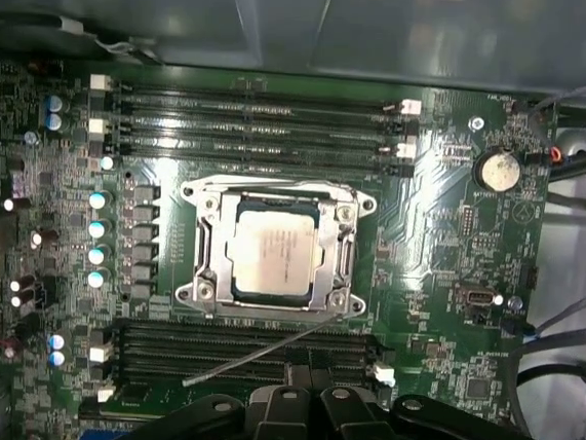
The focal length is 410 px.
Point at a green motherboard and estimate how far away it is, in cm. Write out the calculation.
Pixel: (60, 132)
Edges: (12, 249), (534, 284)
Size in the image = √((534 - 12)² + (284 - 249)²) = 523 px
Real size ≈ 28.4 cm
Depth = focal length × real size / size in the image = 410 × 28.4 / 523 = 22.3 cm
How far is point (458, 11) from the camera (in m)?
0.115
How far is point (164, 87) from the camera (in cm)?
20.6
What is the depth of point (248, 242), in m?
0.211
